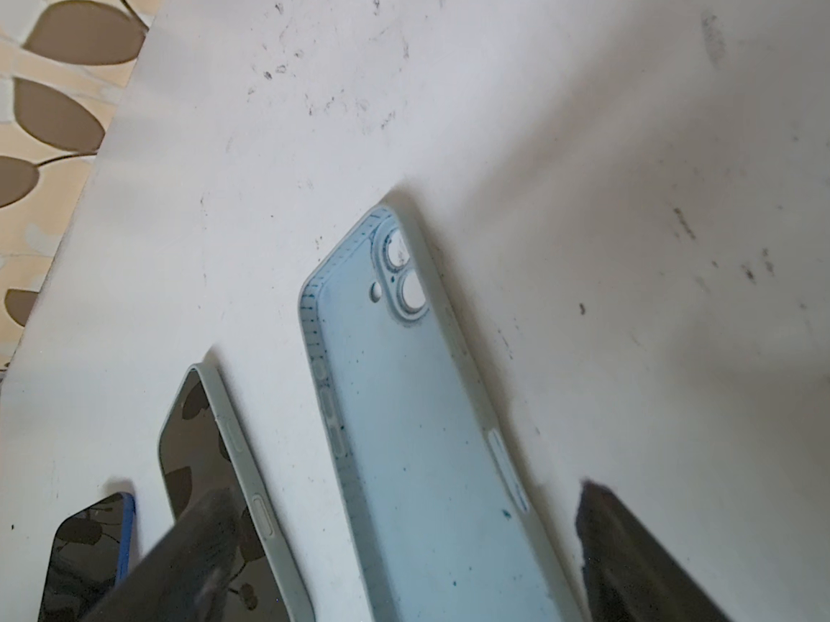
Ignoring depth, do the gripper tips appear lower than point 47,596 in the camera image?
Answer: no
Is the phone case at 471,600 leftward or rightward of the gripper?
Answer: right
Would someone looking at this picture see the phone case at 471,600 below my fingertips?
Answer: yes
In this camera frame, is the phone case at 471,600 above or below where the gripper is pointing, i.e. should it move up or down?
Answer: down
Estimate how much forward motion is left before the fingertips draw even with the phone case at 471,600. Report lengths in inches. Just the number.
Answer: 1.0
